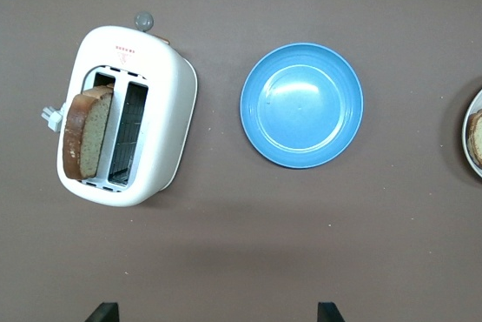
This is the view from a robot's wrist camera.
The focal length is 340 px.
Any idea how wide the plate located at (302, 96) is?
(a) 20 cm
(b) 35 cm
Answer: (a)
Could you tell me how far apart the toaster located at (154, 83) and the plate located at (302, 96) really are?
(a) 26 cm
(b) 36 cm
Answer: (a)
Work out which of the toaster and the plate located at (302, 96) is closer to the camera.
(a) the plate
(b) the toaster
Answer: (b)
